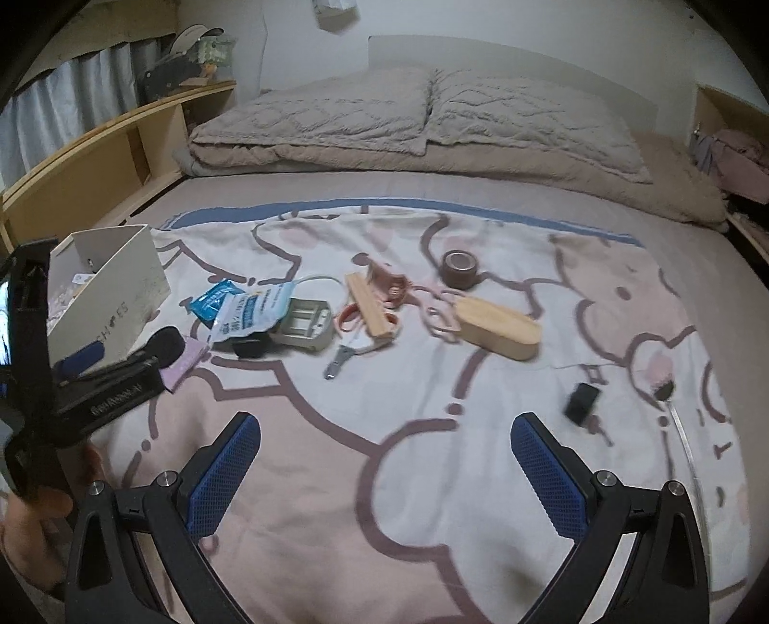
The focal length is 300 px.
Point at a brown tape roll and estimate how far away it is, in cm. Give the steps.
Pixel: (460, 269)
Edges: (441, 266), (477, 273)
Apparent size = √((477 - 441)² + (273 - 266)²) = 37 px
True size ≈ 4.0 cm
Distance = focal length · true size / apparent size = 300 · 4.0 / 37 = 32.4 cm
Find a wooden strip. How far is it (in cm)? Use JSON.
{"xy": [368, 307], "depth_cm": 27.8}
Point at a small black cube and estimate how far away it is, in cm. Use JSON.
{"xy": [582, 402], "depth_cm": 19.2}
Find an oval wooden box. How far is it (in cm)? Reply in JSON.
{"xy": [498, 327], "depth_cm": 25.1}
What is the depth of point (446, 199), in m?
0.52
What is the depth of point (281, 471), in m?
0.19
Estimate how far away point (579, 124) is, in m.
0.54
